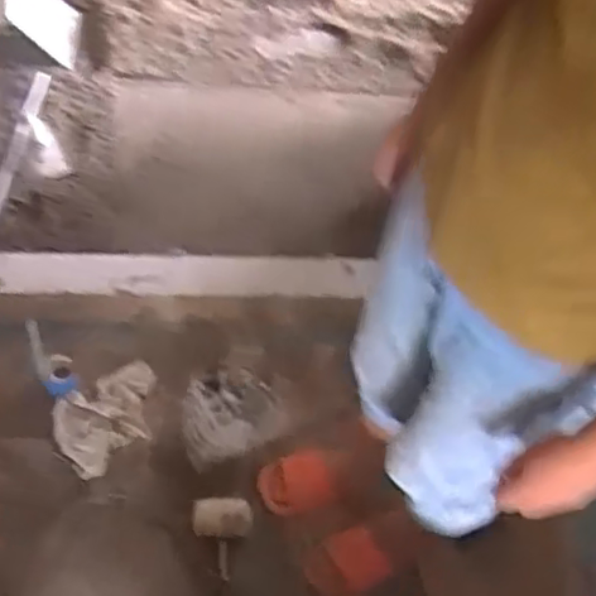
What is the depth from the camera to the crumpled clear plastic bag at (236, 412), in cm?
150.5
